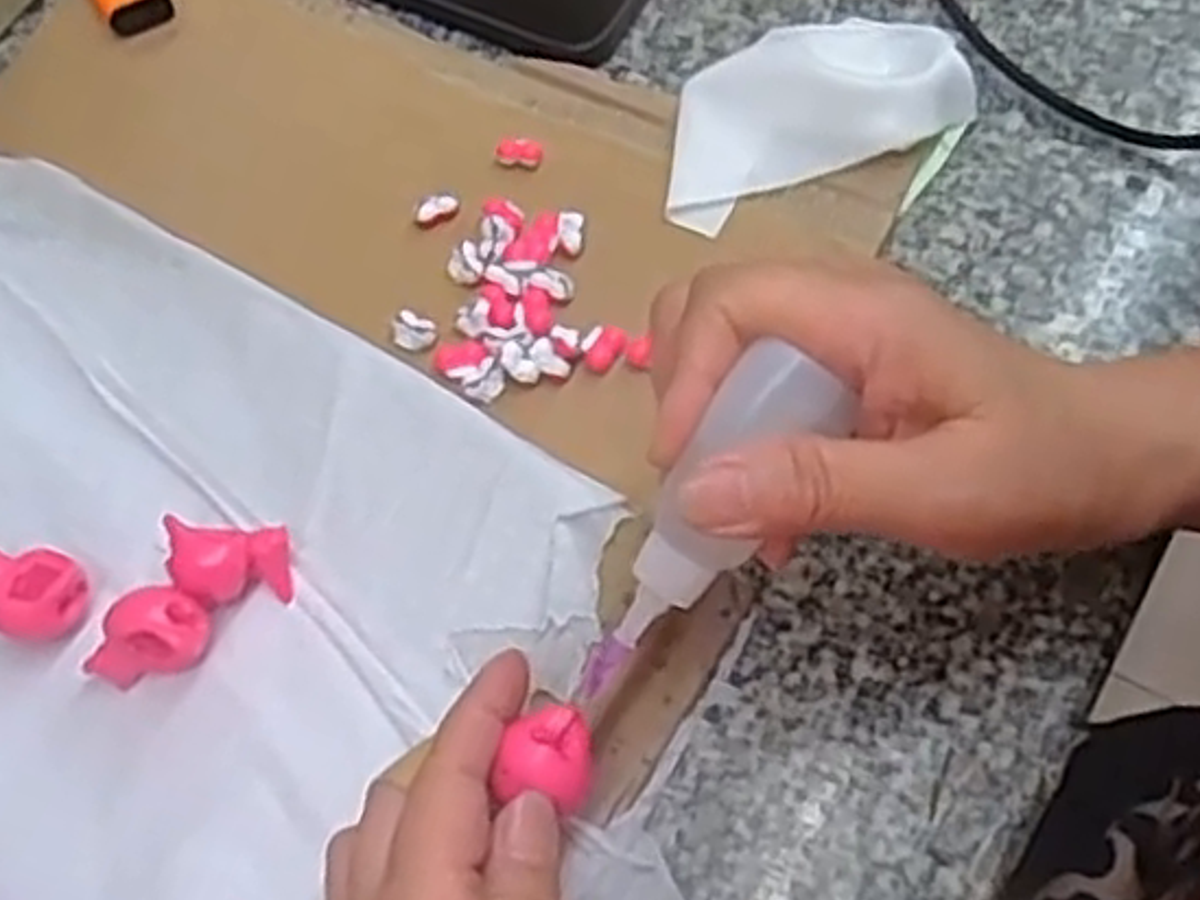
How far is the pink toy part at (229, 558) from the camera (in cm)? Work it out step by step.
Edge pixels: (165, 563), (292, 563)
Actual size ≈ 3.4 cm
Size in the image = 292 - 165 = 127 px
Focal length ≈ 1360 px
Distance = focal length · actual size / size in the image = 1360 · 3.4 / 127 = 36.4 cm
